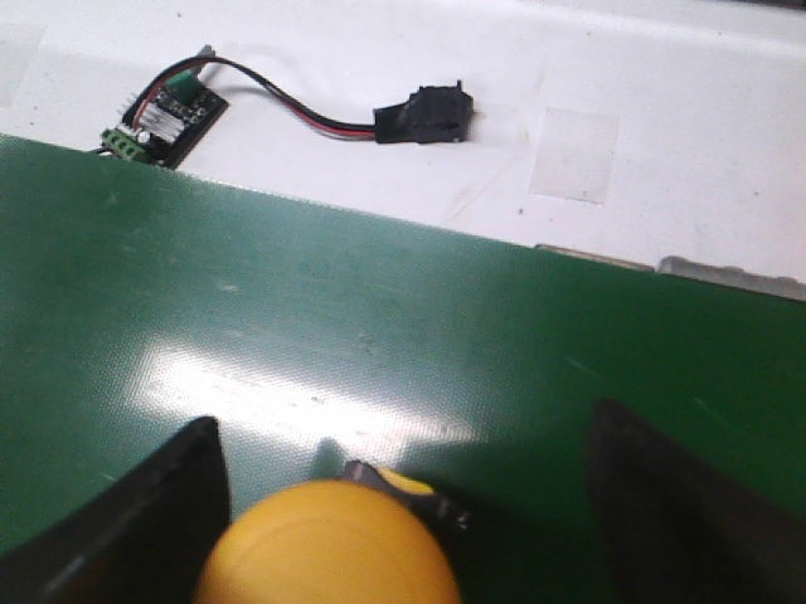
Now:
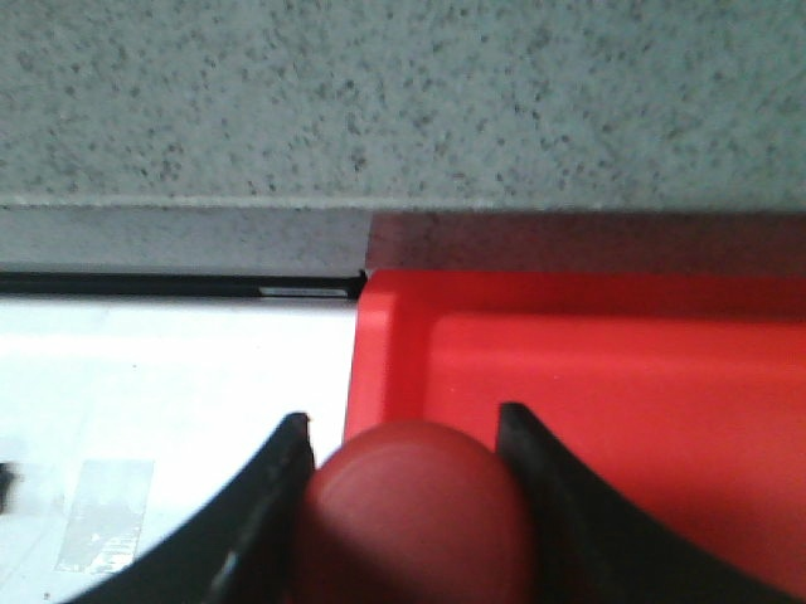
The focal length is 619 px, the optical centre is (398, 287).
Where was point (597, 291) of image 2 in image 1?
out of view
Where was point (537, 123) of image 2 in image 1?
out of view
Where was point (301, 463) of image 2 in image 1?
on the gripper
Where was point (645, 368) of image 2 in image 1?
out of view
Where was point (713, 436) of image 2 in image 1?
out of view
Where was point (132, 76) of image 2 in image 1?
out of view
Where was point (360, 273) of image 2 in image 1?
out of view
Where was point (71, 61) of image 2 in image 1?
out of view
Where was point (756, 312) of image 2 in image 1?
out of view
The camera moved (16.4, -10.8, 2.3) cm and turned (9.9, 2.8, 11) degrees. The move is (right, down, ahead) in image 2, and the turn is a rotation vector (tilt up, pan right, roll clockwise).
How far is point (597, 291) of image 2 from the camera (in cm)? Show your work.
In image 1: out of view, so can't triangulate
Depth by eye ≈ 22.9 cm
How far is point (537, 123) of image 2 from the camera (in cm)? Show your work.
In image 1: out of view, so can't triangulate
Depth by eye ≈ 17.7 cm
